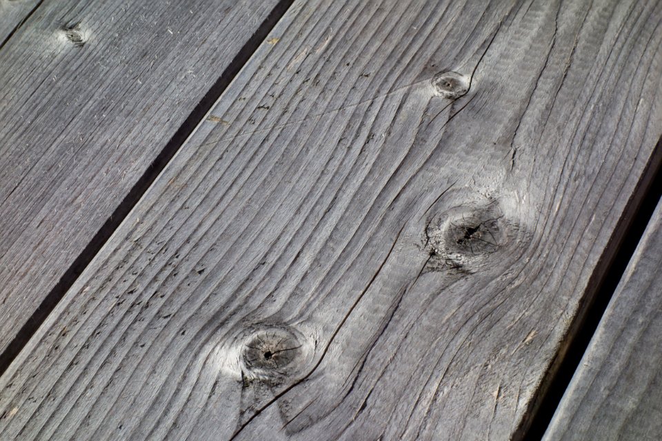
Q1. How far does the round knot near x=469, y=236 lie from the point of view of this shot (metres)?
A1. about 0.335 m

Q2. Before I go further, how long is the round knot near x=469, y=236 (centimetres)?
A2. about 3.3 cm

